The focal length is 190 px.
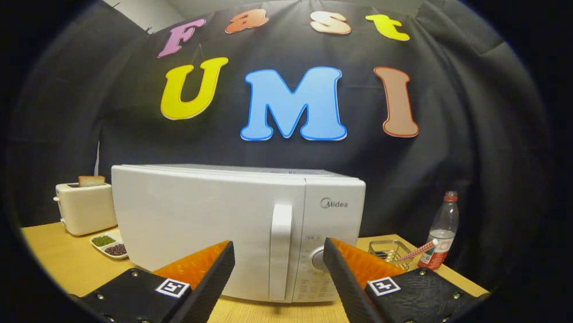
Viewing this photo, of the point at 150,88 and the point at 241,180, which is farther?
the point at 150,88

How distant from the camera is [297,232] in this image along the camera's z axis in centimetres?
20.5

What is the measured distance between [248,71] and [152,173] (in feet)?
1.753

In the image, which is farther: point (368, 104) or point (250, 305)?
point (368, 104)

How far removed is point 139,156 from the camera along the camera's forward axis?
59.2cm

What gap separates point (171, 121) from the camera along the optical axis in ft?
1.937

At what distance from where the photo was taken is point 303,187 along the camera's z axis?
0.681 feet

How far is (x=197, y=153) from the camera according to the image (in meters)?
0.574

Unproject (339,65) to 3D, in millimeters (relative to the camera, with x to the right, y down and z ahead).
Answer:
(182, -372, 541)

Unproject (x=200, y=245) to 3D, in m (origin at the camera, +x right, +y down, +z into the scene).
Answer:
(-0.112, 0.126, 0.203)

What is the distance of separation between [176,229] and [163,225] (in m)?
0.023

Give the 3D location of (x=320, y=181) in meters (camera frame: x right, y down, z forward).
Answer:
(0.038, 0.025, 0.207)

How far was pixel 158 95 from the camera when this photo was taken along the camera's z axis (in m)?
0.608

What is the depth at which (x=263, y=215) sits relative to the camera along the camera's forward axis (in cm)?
20.3

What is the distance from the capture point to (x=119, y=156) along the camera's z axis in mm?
594

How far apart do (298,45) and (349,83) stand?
26.5 centimetres

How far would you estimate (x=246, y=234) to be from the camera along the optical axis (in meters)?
0.202

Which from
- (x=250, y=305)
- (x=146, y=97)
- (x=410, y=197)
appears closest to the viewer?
(x=250, y=305)

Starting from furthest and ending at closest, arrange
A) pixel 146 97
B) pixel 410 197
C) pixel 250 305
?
pixel 146 97 → pixel 410 197 → pixel 250 305

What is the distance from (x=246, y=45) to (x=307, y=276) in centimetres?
82.7

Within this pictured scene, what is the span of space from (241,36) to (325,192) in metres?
0.797

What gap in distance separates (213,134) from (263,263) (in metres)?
0.492

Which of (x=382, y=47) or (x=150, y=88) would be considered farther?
(x=150, y=88)
